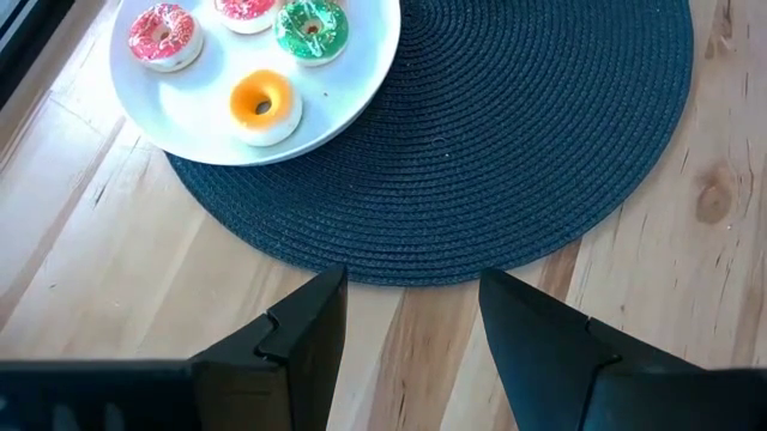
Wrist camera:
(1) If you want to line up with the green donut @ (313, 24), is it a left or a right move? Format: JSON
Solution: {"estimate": "left"}
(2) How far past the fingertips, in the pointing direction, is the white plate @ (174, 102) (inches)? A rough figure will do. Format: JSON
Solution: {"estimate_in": 7}
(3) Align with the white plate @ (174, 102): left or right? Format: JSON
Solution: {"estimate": "left"}
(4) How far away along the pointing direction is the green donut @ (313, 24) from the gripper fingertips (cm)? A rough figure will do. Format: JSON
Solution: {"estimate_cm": 19}
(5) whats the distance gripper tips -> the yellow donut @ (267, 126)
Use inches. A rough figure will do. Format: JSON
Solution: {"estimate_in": 7}
